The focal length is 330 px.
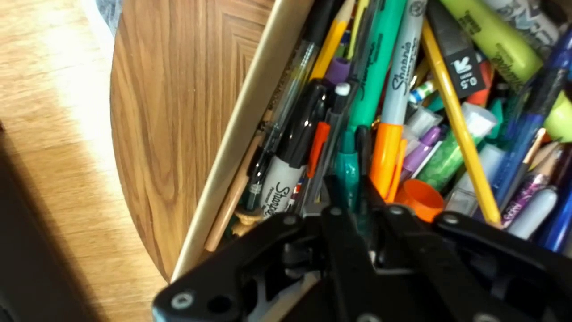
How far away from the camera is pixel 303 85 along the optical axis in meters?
0.174

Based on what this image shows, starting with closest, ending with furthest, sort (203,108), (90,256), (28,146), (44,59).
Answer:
(203,108) → (44,59) → (28,146) → (90,256)

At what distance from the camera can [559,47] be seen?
0.487ft

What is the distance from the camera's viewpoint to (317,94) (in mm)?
167

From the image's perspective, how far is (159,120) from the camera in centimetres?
25.1

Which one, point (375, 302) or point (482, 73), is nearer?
point (375, 302)

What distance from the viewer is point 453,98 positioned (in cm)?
17.7

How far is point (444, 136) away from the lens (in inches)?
7.63

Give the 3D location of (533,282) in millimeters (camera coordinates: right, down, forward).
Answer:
(72, 35, 96)

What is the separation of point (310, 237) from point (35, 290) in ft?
5.781

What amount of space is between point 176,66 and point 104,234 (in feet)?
5.191

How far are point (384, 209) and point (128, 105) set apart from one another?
21.0 cm

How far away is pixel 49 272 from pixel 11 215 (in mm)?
312

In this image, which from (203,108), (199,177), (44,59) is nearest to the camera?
(203,108)

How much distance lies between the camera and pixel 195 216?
149mm

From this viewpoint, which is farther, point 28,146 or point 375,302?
point 28,146

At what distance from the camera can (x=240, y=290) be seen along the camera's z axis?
0.290 feet

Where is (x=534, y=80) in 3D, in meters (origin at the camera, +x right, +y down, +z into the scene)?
(0.118, -0.040, 0.158)

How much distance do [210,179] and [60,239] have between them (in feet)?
5.956

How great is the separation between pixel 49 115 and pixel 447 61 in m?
1.577

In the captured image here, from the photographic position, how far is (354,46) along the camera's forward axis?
0.166 metres

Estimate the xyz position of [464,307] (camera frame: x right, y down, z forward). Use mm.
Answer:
(39, 32, 72)

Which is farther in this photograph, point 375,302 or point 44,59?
point 44,59
